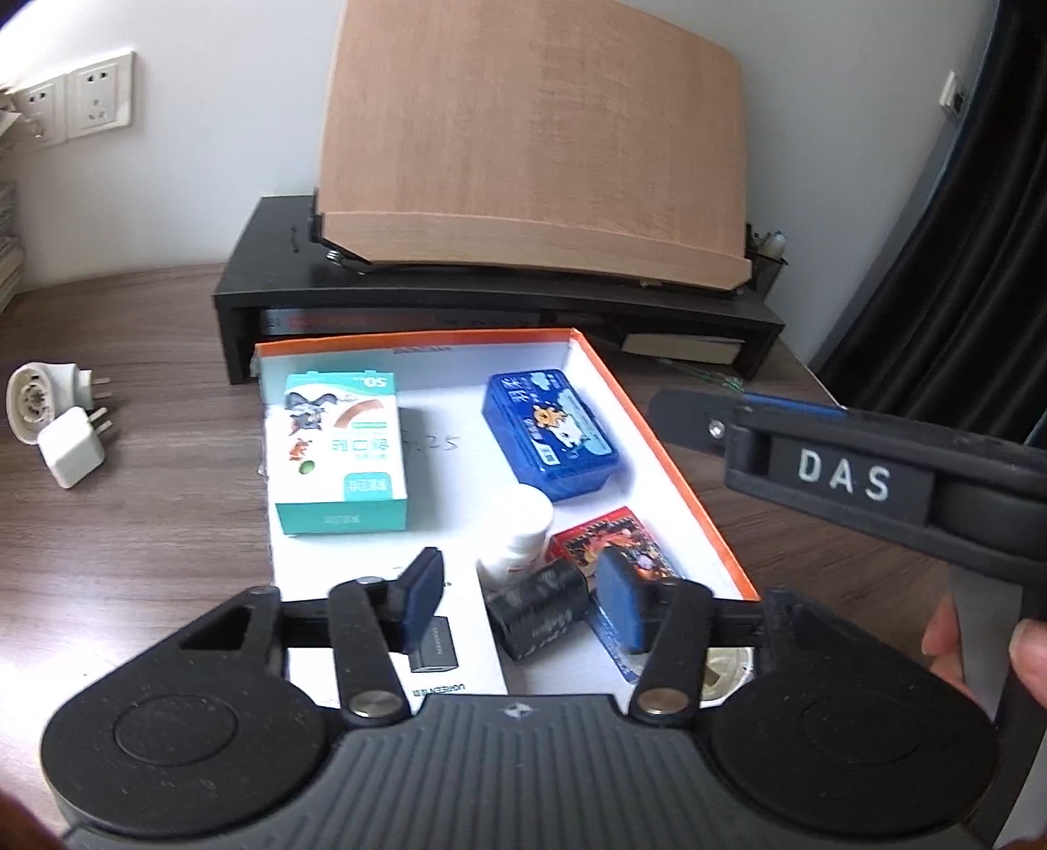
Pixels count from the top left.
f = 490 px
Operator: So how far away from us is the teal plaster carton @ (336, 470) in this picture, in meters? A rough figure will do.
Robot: About 0.24 meters.
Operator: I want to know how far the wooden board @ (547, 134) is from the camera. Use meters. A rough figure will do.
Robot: It's 0.32 meters away.
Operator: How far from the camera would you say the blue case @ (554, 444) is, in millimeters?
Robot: It's 291 millimeters away.
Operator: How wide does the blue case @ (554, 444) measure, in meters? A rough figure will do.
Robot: I'd put it at 0.06 meters.
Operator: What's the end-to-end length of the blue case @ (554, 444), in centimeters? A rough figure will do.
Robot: Roughly 9 centimeters.
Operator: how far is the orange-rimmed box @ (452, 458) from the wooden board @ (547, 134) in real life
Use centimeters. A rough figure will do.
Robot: The distance is about 26 centimeters.
